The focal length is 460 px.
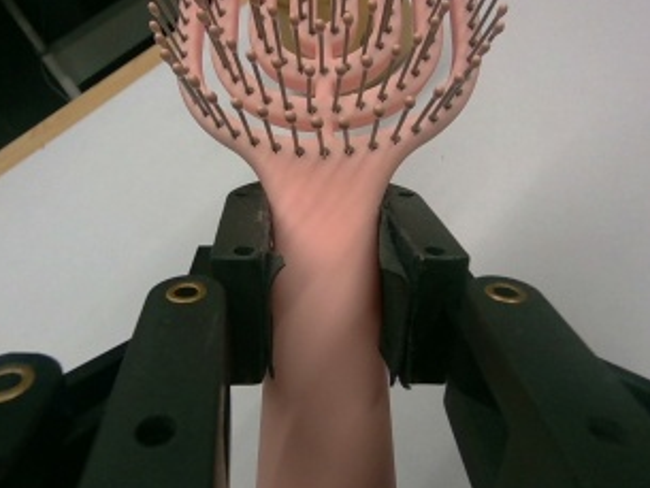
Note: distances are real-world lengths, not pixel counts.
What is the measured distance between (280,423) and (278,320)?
0.79 inches

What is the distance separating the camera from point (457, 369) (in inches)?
3.20

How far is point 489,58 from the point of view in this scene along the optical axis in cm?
28.0

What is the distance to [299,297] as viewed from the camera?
94mm

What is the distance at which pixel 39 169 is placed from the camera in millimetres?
339

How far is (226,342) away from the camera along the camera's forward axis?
0.071m

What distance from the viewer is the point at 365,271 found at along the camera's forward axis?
0.313ft

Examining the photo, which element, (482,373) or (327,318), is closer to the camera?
(482,373)

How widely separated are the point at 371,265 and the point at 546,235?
0.126 meters

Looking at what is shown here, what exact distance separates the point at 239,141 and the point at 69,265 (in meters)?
0.205

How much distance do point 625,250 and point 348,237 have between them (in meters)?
0.138

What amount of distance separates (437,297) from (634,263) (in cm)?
13.5

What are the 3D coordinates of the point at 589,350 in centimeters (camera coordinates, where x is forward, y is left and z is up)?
(6.5, -3.5, -1.4)

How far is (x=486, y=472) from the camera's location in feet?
0.233

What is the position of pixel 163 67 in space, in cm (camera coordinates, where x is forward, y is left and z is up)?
(39.8, 14.4, 15.7)

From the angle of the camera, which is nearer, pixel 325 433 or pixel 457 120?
pixel 325 433

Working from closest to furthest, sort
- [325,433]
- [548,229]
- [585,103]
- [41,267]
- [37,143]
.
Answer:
[325,433] < [548,229] < [585,103] < [41,267] < [37,143]

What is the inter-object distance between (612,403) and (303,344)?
0.171ft

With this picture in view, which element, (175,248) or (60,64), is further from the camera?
(60,64)

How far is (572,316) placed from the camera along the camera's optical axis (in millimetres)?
170

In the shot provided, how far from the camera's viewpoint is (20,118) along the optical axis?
4.654ft

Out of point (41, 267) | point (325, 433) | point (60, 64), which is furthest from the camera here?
point (60, 64)

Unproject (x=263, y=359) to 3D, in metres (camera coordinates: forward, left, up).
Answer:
(0.083, 0.011, -0.021)
